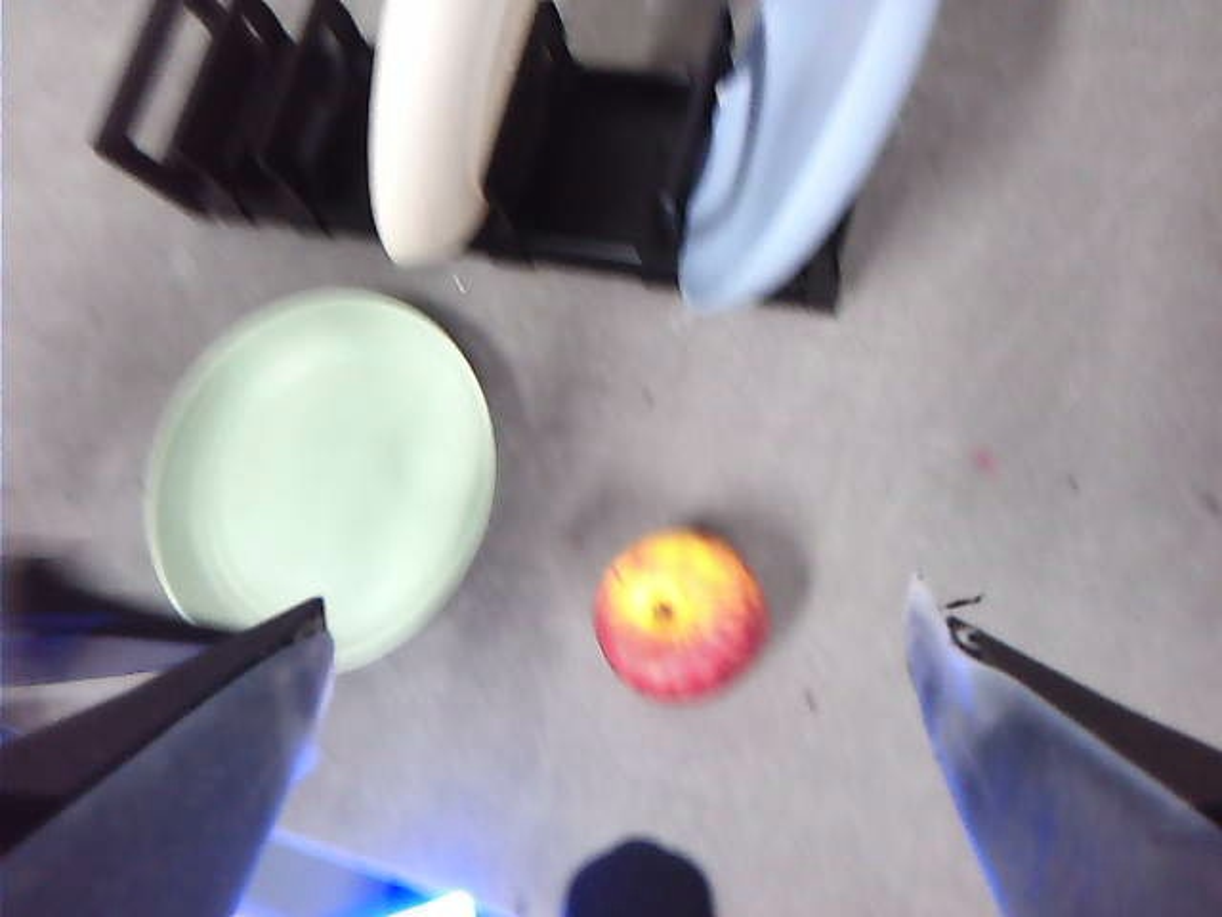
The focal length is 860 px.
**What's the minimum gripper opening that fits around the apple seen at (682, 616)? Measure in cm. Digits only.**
6.8

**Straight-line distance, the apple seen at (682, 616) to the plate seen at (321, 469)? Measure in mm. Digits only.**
233

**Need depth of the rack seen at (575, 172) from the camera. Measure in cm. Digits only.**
46.2

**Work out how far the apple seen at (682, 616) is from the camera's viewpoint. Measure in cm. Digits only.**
34.4

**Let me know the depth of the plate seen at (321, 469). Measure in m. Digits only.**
0.470

